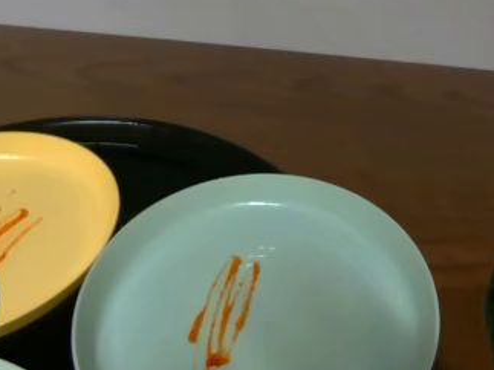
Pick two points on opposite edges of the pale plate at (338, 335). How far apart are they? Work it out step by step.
Physical size ~ 18.7 cm
Opposite edges: (84, 284), (433, 284)
Size in the image = 433 - 84 = 349 px
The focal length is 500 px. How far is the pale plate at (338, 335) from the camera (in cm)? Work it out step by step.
Distance = focal length * physical size / size in the image = 500 * 18.7 / 349 = 26.8 cm
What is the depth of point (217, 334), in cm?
26.7
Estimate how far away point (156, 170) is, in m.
0.39
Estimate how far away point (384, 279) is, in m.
0.28
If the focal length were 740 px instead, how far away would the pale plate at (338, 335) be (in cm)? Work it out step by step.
Distance = focal length * physical size / size in the image = 740 * 18.7 / 349 = 39.7 cm
